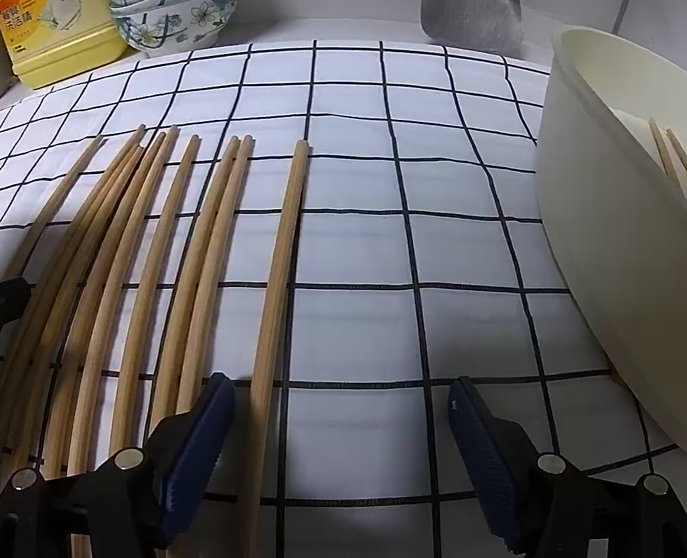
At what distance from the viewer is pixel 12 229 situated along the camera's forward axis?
0.159 meters

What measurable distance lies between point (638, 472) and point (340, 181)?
7.20 inches

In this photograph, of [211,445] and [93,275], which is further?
[93,275]

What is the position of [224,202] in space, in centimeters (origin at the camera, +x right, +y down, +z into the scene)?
(-5.3, -3.5, 16.6)

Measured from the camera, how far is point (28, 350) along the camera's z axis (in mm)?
119

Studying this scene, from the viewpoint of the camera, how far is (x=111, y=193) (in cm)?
16.9

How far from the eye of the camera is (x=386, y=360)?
130 millimetres

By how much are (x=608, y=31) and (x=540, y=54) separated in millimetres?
135

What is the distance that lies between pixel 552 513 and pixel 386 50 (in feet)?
0.914

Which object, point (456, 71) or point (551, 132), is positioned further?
point (456, 71)

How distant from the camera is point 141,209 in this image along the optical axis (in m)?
0.164

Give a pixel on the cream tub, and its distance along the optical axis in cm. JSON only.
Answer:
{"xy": [654, 256], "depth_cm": 8.6}

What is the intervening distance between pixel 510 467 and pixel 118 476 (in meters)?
0.084

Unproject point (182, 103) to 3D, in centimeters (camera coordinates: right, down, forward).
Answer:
(-10.5, -11.7, 22.0)

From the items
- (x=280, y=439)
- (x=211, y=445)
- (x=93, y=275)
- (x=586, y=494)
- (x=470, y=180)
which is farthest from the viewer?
(x=470, y=180)

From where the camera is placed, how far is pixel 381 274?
0.150 metres

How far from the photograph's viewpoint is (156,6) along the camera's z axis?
216 millimetres

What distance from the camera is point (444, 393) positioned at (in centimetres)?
12.3
